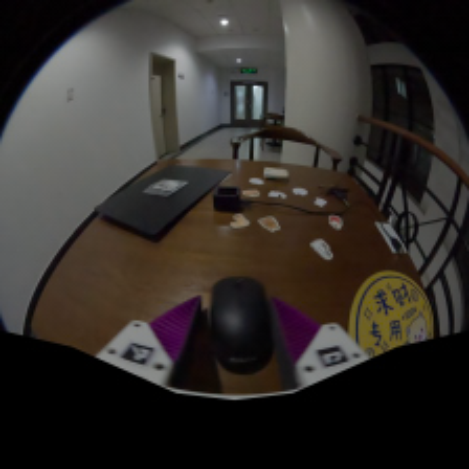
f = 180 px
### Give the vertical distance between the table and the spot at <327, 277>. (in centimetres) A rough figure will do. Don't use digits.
Zero centimetres.

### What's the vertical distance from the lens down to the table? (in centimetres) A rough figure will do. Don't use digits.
Nineteen centimetres.

